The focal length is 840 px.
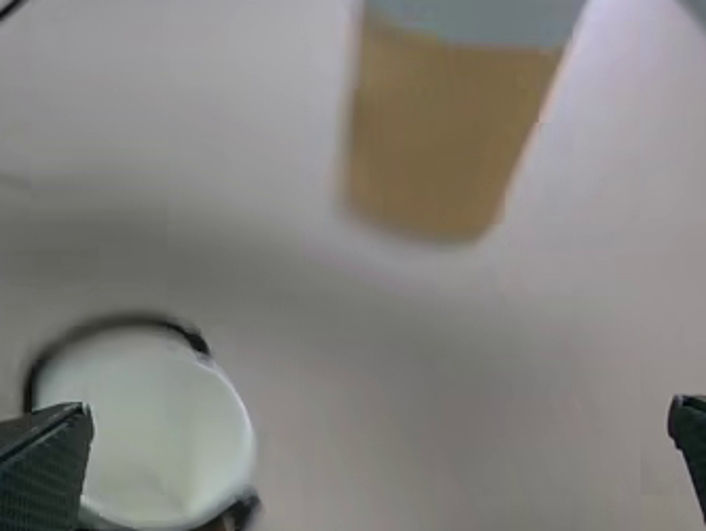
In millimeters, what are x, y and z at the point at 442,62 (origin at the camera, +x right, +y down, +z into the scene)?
(26, -61, 257)

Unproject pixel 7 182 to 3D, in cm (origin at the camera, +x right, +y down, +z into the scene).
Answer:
(-20.1, -4.8, 47.5)

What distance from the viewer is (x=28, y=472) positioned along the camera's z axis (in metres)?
0.079

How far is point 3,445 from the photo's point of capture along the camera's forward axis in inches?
3.09

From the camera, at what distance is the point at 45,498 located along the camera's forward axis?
8.4cm

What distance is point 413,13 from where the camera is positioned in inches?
9.90

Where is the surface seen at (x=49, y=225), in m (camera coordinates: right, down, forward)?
(-0.173, -0.023, 0.465)

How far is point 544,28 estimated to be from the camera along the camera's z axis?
0.837 feet

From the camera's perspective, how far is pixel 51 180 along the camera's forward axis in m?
0.487

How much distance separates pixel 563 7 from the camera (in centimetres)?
25.4

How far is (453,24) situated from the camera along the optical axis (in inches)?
9.81

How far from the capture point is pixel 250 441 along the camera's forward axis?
0.285m
